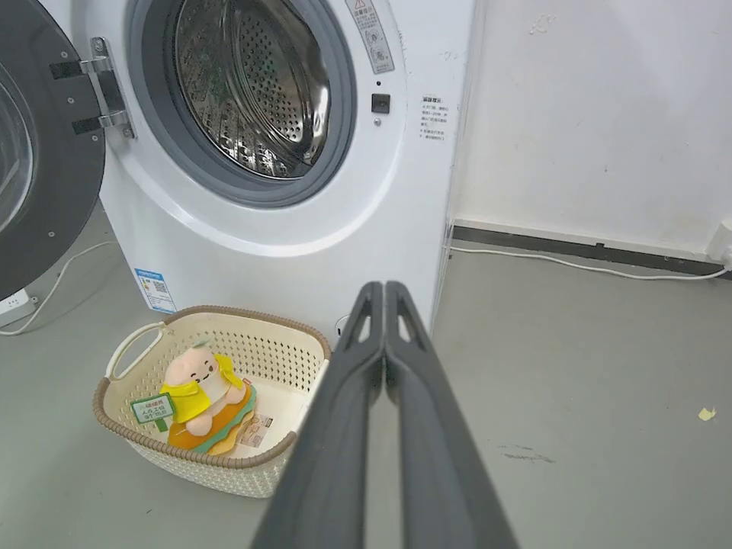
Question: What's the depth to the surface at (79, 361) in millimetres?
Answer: About 753 mm

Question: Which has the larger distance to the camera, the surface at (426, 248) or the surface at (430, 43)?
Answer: The surface at (426, 248)

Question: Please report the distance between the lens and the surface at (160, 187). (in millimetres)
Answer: About 632 mm

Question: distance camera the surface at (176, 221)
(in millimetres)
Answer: About 642 mm

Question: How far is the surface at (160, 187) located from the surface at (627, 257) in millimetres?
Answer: About 1114 mm

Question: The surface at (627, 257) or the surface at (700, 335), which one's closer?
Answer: The surface at (700, 335)

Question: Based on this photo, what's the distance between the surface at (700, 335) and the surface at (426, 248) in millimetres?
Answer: About 723 mm

